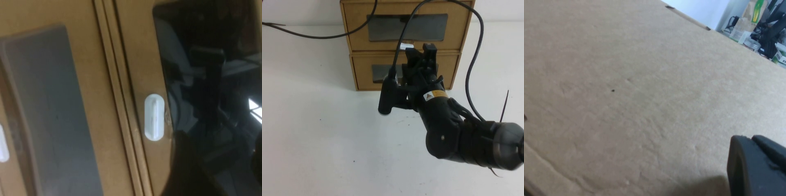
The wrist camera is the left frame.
Compute the depth of the white handle @ (x=154, y=117) in camera coordinates. Report lengths in mm. Answer in a sentence.
=> The depth of the white handle @ (x=154, y=117) is 203 millimetres.
What's the physical length of the white handle @ (x=154, y=117)? Report lengths in mm. Answer in a sentence.
=> The maximum extent of the white handle @ (x=154, y=117) is roughly 40 millimetres.
